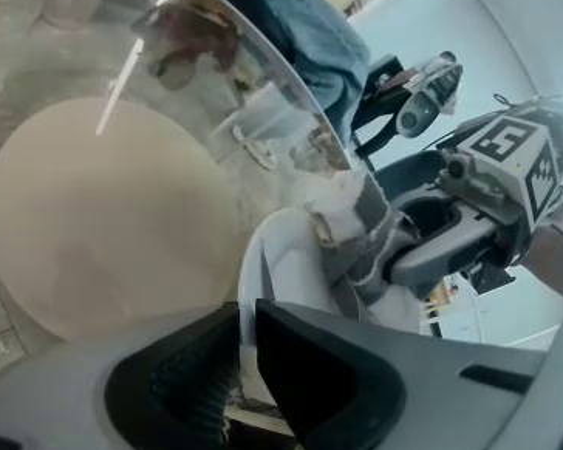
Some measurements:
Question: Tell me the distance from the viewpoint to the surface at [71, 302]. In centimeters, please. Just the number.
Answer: 23

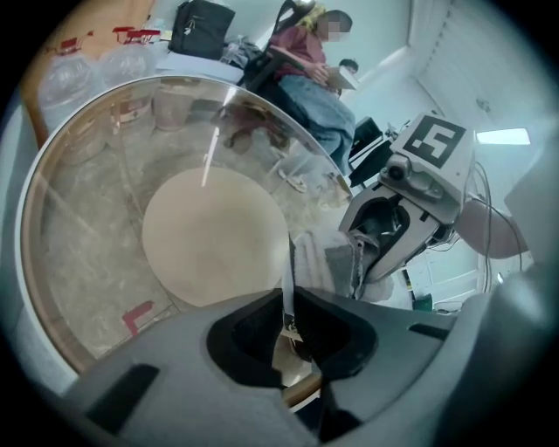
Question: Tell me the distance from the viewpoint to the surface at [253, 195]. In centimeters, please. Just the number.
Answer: 49

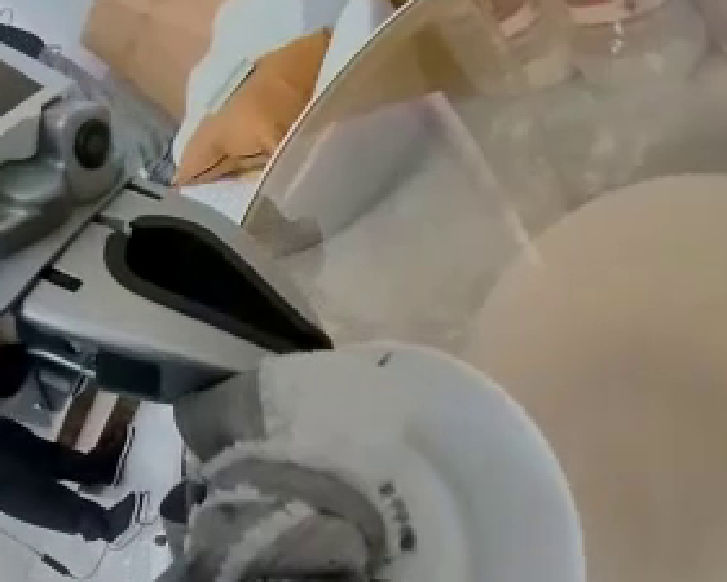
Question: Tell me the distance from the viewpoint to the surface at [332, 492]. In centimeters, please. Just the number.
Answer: 9

